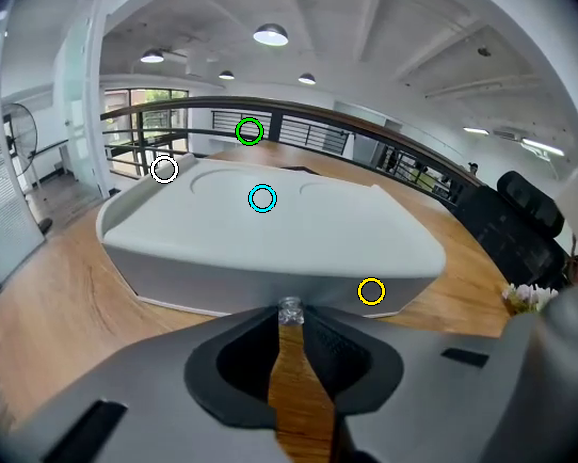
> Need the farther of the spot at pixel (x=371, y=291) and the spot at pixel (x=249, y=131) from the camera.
The spot at pixel (x=249, y=131)
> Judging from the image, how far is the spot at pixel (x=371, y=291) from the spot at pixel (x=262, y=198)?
10.4 cm
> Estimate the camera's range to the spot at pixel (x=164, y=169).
11.5 cm
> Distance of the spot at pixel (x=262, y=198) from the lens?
11.7 cm
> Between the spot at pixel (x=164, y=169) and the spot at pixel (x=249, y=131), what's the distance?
778.1 cm
